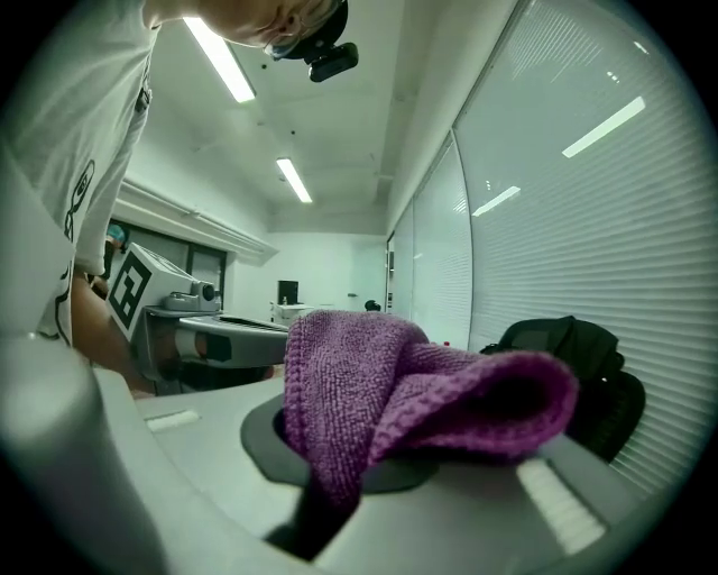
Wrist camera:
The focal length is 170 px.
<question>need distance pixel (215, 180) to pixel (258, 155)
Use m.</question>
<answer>0.920 m</answer>
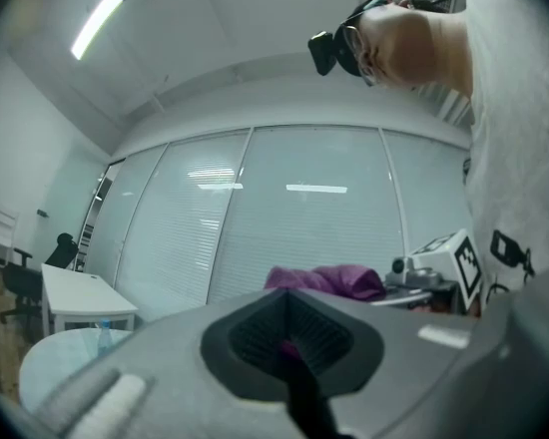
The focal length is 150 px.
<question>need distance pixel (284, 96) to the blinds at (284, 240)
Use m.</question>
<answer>1.566 m</answer>
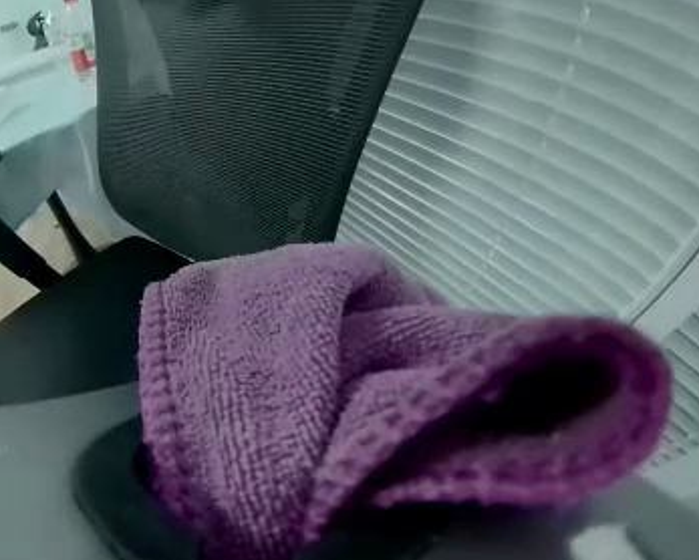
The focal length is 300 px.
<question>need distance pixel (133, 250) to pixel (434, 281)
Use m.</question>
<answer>0.545 m</answer>
